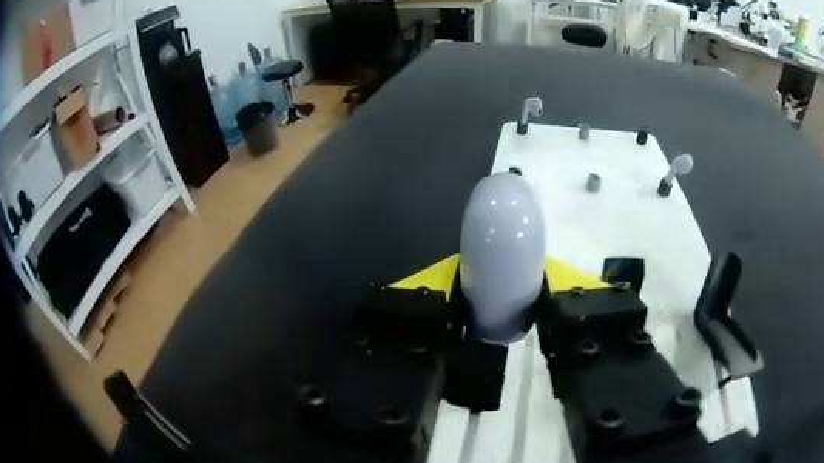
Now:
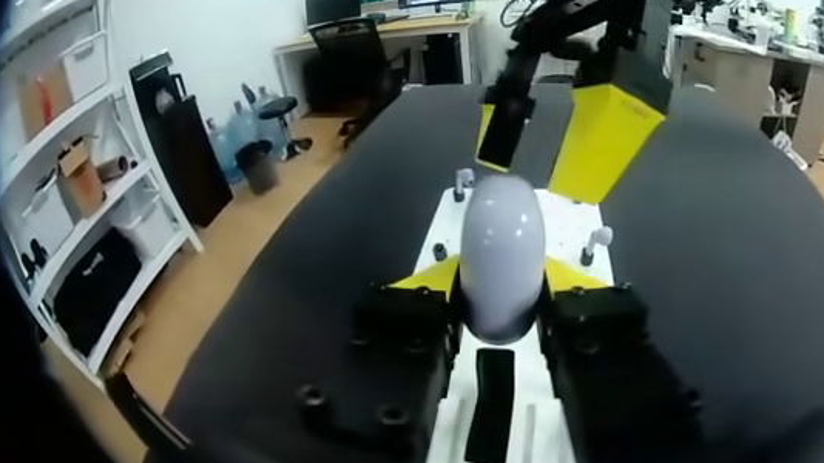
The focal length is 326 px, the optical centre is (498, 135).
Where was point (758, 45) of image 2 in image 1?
[770, 48]
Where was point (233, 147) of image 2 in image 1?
[234, 106]
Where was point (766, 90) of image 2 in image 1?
[773, 93]
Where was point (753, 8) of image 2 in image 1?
[765, 14]
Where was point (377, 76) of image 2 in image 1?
[388, 44]
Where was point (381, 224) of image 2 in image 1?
[435, 154]
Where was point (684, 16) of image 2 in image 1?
[699, 12]
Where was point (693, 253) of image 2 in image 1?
[749, 198]
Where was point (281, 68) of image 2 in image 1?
[288, 32]
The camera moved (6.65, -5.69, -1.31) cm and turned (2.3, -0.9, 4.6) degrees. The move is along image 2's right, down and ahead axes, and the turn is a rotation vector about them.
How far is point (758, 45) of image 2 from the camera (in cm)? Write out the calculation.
In image 1: (770, 48)
Lens distortion: too large to triangulate
Depth by eye ≈ 121.1 cm
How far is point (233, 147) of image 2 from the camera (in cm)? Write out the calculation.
In image 1: (234, 106)
Lens distortion: too large to triangulate
Depth by eye ≈ 159.9 cm
